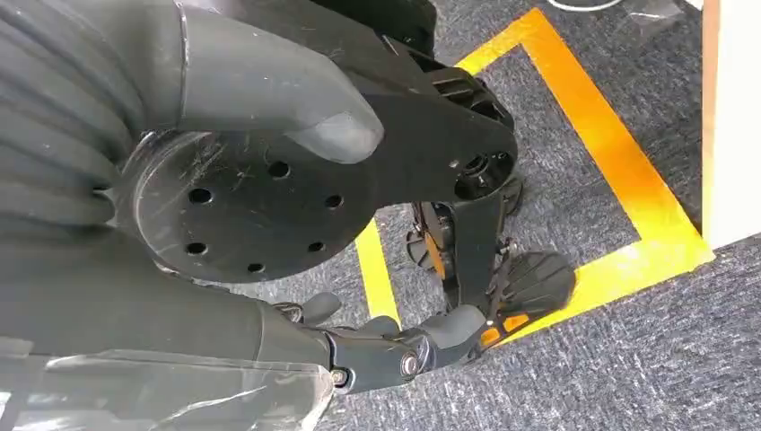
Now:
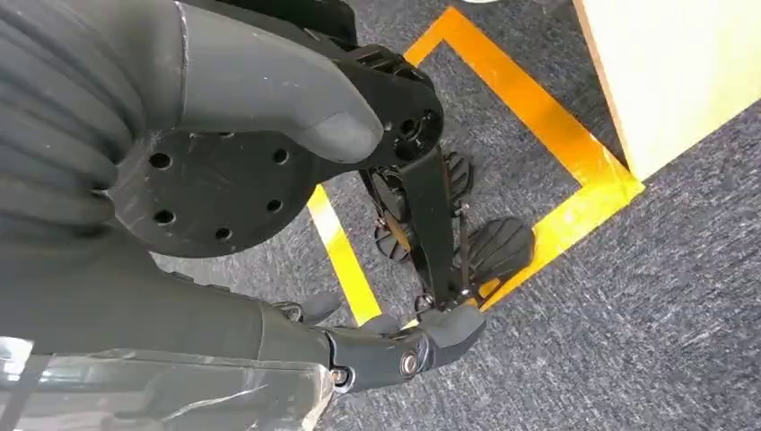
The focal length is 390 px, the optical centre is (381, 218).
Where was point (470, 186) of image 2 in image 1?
[517, 209]
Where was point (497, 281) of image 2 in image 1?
[526, 318]
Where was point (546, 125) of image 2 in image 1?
[615, 162]
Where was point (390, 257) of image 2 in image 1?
[419, 264]
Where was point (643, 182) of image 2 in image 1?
[715, 251]
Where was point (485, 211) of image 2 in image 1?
[528, 240]
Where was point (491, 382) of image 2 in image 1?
[497, 418]
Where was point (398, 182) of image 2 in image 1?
[448, 212]
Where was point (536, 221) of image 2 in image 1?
[580, 264]
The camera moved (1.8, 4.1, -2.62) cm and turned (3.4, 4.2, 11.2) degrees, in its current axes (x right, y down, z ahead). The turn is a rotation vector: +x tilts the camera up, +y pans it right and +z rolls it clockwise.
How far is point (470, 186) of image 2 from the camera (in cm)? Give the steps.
Match in image 1: (517, 209)
Lens distortion: small
Corrected for the turn = (517, 209) rotated by (-3.4, -4.2, -11.2) degrees = (484, 209)
Shift in y = 209 - 186 = 23 px
Pixels from centre = 209 - 218 = -9 px
Depth = (focal length × move down - pixels from centre × move ahead) / shift = (390 × 4.1 - (-9) × (-2.62)) / 23 = (1599 - 23.58) / 23 = 1575.42 / 23 = 68.5 cm
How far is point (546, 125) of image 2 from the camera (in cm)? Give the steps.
Match in image 1: (615, 162)
Lens distortion: small
Corrected for the turn = (615, 162) rotated by (-3.4, -4.2, -11.2) degrees = (564, 148)
Shift in y = 148 - 125 = 23 px
Pixels from centre = 148 - 218 = -70 px
Depth = (focal length × move down - pixels from centre × move ahead) / shift = (390 × 4.1 - (-70) × (-2.62)) / 23 = (1599 - 183.4) / 23 = 1415.6 / 23 = 61.5 cm
